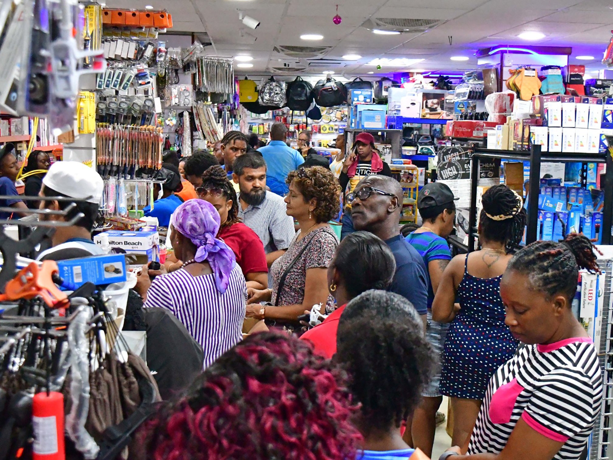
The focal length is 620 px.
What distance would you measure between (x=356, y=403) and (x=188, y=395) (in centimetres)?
53

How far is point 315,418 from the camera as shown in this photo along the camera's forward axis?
0.88 meters

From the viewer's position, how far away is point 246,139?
6.49 metres

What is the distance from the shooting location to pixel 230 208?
3.57 m

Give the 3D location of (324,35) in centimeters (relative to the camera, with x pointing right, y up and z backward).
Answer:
(29, 318, -1019)

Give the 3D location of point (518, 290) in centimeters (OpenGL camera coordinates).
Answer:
(64, -18, -189)

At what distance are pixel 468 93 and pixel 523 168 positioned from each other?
5.62m

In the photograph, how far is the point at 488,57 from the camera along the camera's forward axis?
11.7m

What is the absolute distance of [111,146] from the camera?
4304 millimetres

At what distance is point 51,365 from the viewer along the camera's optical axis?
1.05 metres

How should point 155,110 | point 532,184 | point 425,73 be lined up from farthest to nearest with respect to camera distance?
1. point 425,73
2. point 155,110
3. point 532,184

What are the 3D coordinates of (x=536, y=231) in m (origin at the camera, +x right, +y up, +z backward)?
(1.34, -0.01, -3.60)

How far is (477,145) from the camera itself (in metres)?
5.46

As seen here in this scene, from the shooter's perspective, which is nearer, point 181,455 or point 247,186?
point 181,455

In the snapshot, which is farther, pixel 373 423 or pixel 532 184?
pixel 532 184

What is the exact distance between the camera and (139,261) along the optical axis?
2.84 m

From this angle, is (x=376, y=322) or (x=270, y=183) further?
(x=270, y=183)

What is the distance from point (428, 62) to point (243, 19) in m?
7.45

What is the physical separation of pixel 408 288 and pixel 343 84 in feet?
41.2

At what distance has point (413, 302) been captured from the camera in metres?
2.74

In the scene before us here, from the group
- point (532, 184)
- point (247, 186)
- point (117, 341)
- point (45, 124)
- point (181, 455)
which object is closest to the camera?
point (181, 455)

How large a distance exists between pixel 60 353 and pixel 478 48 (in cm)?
1186

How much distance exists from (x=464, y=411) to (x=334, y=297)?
2.81ft
